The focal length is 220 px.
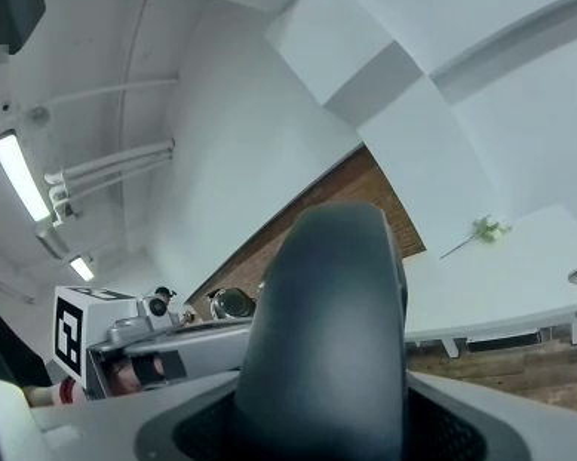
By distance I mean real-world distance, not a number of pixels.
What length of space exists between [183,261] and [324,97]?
342.5 cm

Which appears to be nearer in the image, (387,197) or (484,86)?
(484,86)

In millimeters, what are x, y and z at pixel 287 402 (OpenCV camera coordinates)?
(-2, 53, 58)

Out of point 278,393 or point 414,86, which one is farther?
point 414,86

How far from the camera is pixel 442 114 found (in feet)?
2.437

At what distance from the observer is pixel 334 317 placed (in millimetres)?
71

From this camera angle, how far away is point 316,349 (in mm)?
65

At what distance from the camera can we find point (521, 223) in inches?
23.71

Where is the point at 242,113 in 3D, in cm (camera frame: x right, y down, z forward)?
(-33.9, -82.7, 154.5)

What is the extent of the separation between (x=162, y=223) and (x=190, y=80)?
2343 mm

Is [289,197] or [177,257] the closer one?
[289,197]

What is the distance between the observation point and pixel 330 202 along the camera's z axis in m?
1.518

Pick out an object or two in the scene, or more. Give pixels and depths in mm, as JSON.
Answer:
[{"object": "bench", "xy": [525, 279], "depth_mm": 387}]

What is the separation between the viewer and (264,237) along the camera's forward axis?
2148 mm

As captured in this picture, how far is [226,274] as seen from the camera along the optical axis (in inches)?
120.72

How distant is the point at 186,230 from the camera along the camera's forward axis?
295.3 centimetres

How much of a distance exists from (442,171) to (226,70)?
1.580 metres

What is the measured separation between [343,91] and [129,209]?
3752 millimetres
